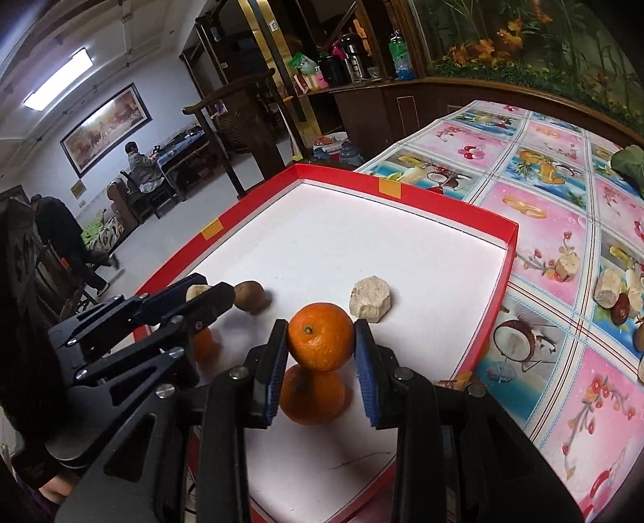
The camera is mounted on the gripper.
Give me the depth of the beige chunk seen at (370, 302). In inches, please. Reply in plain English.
Roughly 5.7 inches from the viewpoint.
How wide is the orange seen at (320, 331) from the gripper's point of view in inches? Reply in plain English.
About 1.1 inches.
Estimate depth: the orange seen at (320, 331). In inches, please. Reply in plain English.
It's about 3.9 inches away.
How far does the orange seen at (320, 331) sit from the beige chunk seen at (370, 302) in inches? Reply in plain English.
Approximately 2.1 inches.
